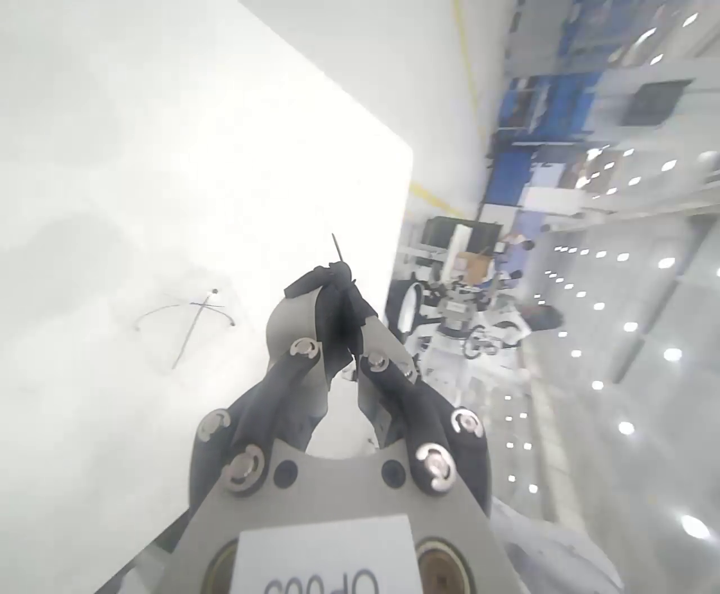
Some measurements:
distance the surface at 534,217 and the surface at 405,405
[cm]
685.4 centimetres
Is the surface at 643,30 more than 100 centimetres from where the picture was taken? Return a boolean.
true
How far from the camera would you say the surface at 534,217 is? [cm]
536.5 centimetres
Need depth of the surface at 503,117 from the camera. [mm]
4414 millimetres
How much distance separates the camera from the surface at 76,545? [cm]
24.7 centimetres
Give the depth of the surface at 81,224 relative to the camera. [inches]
7.5 inches
